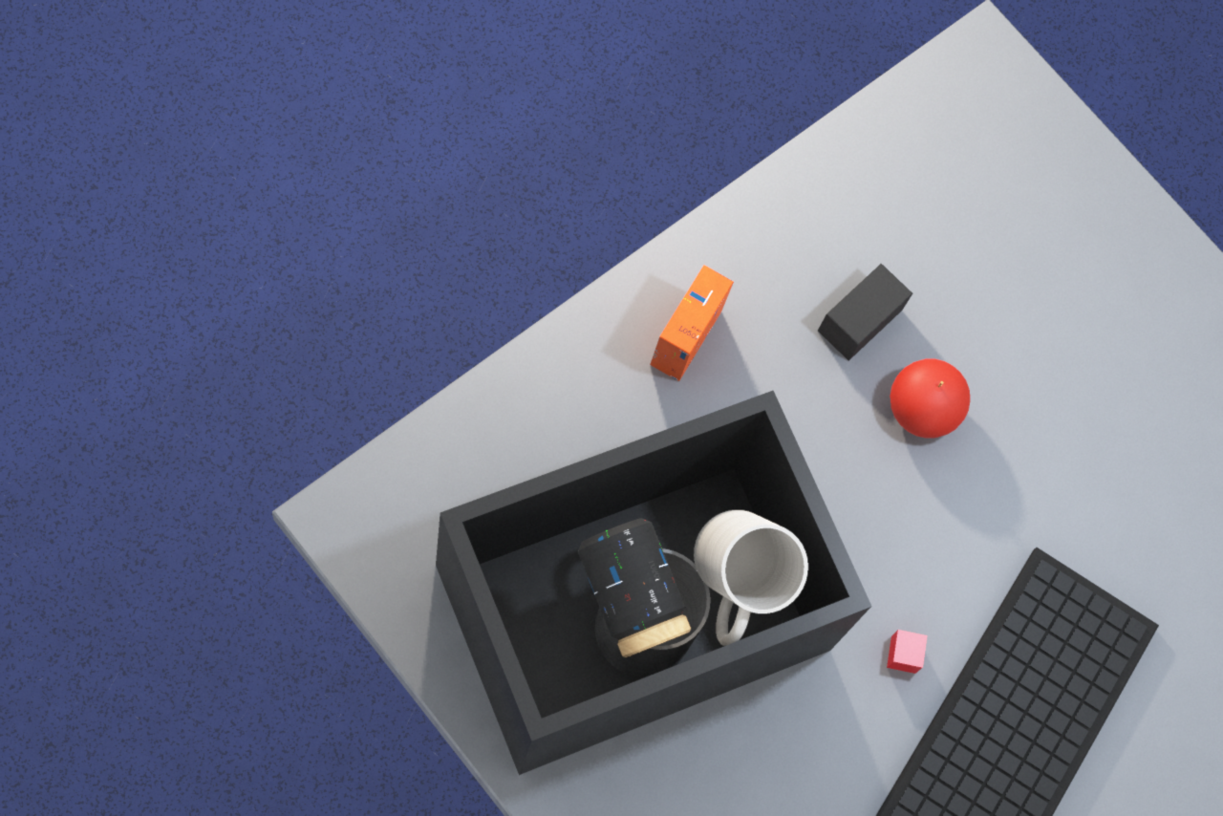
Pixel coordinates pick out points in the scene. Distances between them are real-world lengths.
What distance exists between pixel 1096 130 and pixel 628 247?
76.4cm

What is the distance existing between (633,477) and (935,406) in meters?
0.30

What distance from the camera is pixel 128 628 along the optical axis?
2455 millimetres

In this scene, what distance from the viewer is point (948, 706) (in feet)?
6.07

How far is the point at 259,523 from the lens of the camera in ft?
8.24

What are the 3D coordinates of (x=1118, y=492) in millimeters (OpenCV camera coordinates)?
(472, 79, 1947)

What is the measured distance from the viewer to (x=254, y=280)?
2.61 metres

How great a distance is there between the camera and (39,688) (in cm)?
242.2

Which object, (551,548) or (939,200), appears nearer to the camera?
(551,548)

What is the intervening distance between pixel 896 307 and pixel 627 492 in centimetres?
31.8

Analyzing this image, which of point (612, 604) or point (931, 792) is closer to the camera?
point (612, 604)

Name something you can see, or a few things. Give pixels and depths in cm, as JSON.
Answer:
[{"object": "keyboard", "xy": [1025, 700], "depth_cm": 185.6}, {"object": "box", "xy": [691, 323], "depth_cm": 187.9}]

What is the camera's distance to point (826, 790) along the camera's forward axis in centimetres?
182.9

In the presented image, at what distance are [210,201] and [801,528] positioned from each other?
3.773ft

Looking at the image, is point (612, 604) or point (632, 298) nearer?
point (612, 604)

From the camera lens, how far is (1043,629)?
1882mm

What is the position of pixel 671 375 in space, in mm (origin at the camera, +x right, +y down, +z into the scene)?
(55, -30, 1936)

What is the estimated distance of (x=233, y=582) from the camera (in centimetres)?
248.5
